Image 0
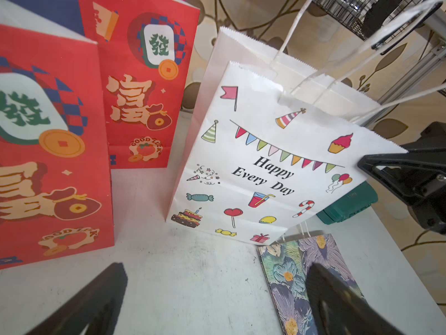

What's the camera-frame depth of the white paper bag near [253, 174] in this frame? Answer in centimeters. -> Close to 24 centimeters.
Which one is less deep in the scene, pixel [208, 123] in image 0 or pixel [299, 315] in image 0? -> Pixel [208, 123] in image 0 is closer.
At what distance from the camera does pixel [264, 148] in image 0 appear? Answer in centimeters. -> That's 21 centimeters.
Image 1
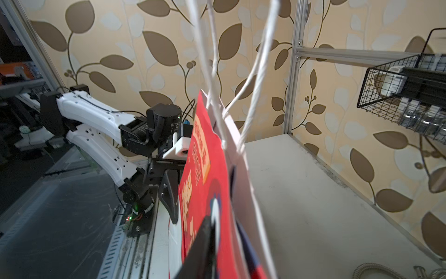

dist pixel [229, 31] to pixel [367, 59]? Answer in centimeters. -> Close to 50 centimeters.
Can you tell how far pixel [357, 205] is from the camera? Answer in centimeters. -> I'd estimate 51 centimeters.
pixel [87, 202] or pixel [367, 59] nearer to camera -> Looks like pixel [367, 59].
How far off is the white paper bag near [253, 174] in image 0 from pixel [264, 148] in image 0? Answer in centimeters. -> My estimate is 4 centimeters.
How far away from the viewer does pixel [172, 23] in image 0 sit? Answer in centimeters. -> Approximately 21 centimeters.
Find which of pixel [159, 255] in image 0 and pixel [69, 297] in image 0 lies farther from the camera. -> Pixel [159, 255] in image 0 is further.
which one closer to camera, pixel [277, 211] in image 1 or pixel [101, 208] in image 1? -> Going with pixel [277, 211] in image 1.
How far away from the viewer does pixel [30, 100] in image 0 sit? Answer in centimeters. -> Its depth is about 10 centimeters.
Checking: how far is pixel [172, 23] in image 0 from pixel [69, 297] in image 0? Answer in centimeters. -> Somewhere around 34 centimeters.
